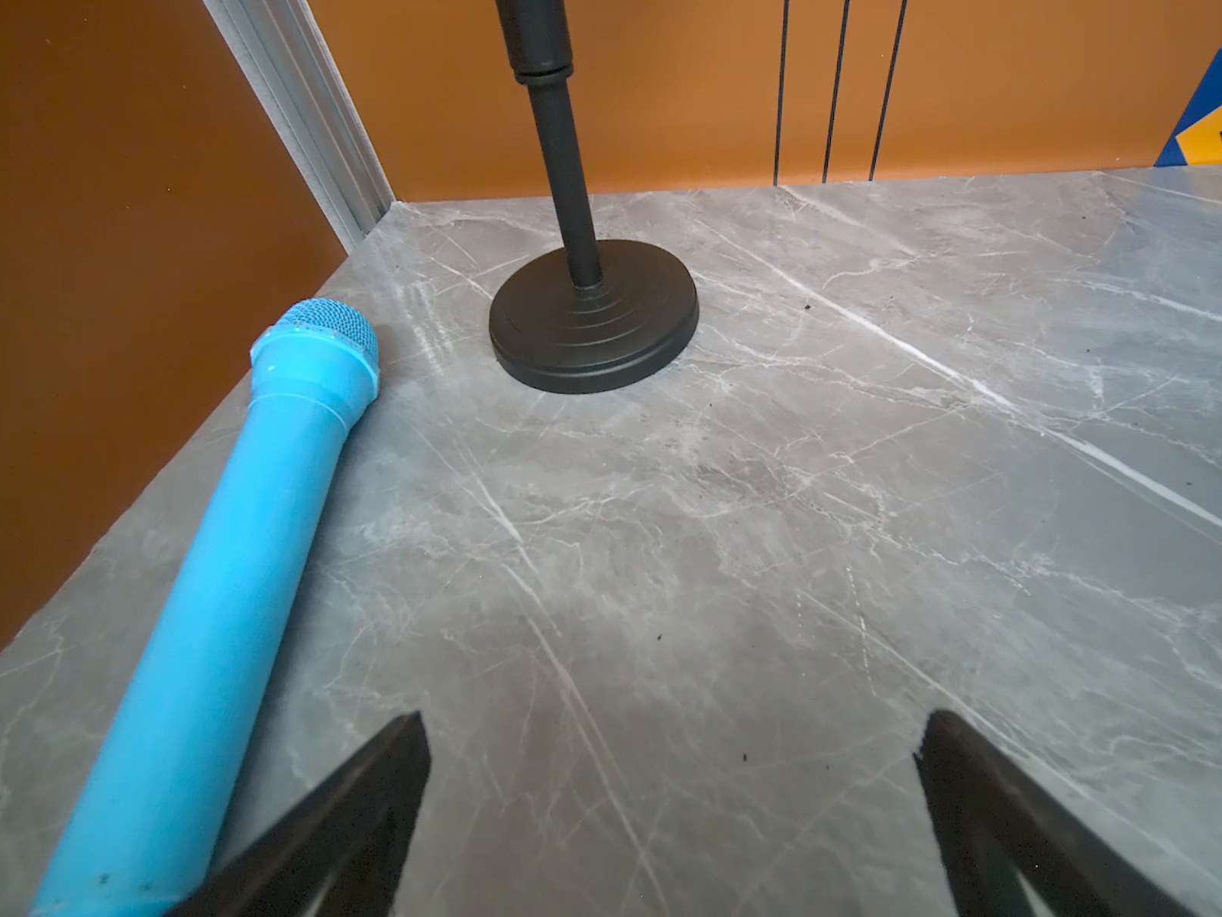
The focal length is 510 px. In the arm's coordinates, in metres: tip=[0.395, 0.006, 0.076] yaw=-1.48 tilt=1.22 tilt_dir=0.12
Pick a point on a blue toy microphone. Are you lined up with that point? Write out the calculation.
Blue toy microphone: pixel (130, 861)
Where the gripper would land, going straight down: (693, 817)
Gap right in the picture ≈ -0.140 m
Gap up in the picture ≈ -0.011 m
Picture right, in the arm's axes = (cos(yaw), sin(yaw)) = (cos(-1.48), sin(-1.48)) = (0.091, -0.996)
Picture up, in the arm's axes = (-sin(yaw), cos(yaw)) = (0.996, 0.091)
Move = gap right × picture right + gap up × picture up = -0.140 × (0.091, -0.996) + (-0.011) × (0.996, 0.091) = (-0.024, 0.138) m
Goal = tip + move = (0.395, 0.006) + (-0.024, 0.138) = (0.371, 0.144) m
Length of the move = √((-0.024)² + 0.138²) = 0.140 m
Lined up (within 0.02 m)? 0.140 ≥ 0.02, so no
